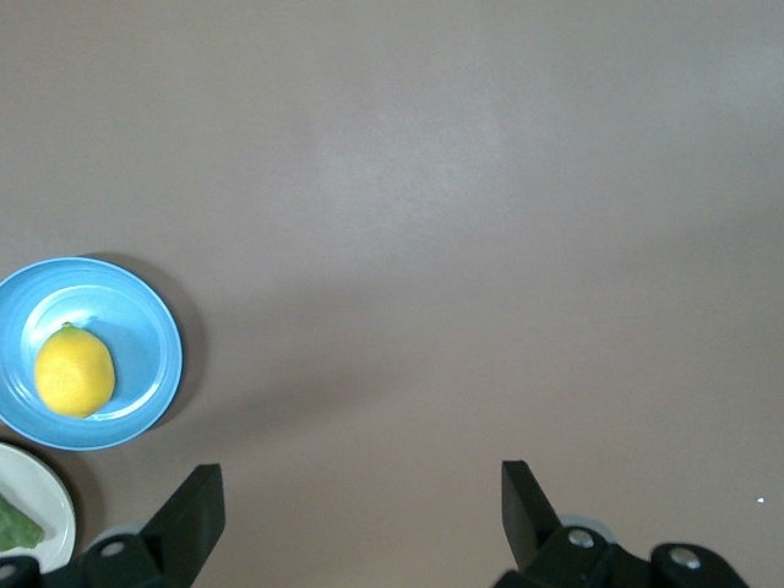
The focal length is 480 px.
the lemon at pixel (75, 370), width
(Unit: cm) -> Just about 7.7 centimetres.
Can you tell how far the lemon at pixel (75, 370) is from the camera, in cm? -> The depth is 43.5 centimetres.
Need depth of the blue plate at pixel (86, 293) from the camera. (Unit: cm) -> It's 48.1 centimetres away.
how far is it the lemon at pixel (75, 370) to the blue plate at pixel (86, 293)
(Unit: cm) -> Straight line: 8.8 centimetres.
